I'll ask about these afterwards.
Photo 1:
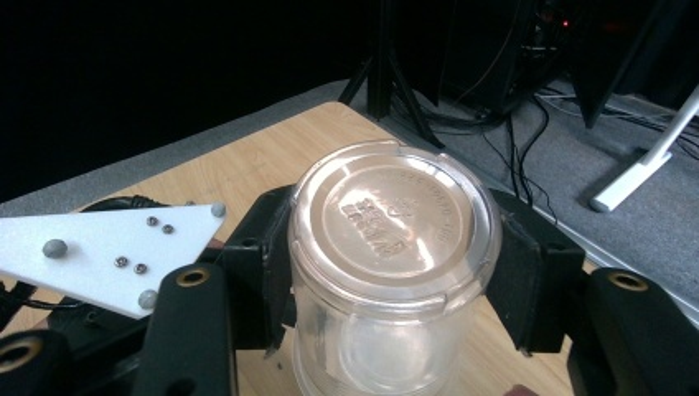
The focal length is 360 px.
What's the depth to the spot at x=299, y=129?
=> ~0.58 meters
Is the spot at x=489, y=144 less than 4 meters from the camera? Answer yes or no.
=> yes
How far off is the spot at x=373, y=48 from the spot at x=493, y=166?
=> ~0.67 meters
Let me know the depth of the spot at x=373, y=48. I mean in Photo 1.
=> ~1.41 meters
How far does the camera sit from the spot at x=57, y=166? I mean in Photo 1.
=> ~1.18 meters
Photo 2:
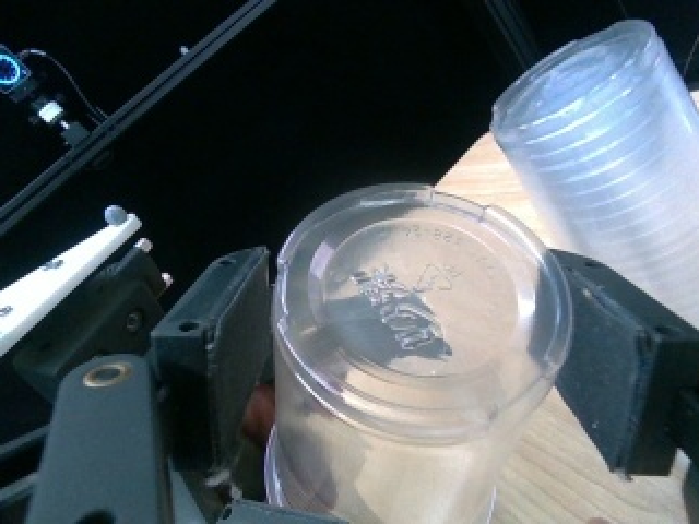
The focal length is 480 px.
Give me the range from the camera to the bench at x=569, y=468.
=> ~0.24 meters
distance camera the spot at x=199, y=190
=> ~1.13 meters
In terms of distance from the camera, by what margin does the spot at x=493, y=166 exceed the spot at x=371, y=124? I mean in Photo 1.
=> ~0.84 meters
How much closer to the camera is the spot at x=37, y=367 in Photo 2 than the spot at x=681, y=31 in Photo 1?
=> 1.40 meters
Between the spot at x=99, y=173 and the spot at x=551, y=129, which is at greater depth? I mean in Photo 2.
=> the spot at x=99, y=173
